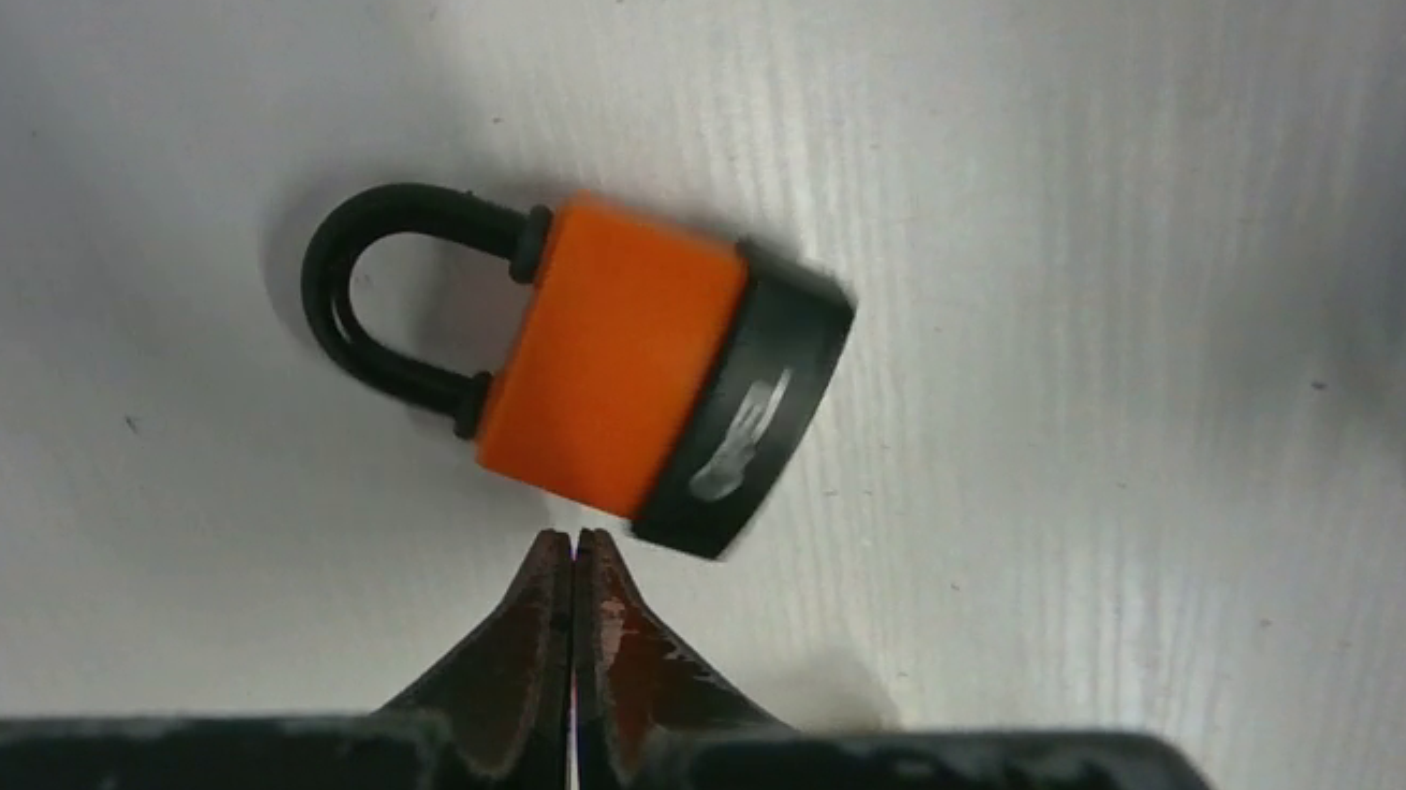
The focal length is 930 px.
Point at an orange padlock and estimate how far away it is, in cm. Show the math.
Location: (645, 406)
Edge pixels: (323, 221), (798, 435)
Size in pixels = sqrt((798 - 323)^2 + (435 - 221)^2) = 521 px
True size: about 7.3 cm
Distance = focal length * true size / size in pixels = 930 * 7.3 / 521 = 13.0 cm
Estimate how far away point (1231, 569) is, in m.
0.178
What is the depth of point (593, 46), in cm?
12.9
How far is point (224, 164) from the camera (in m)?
0.131
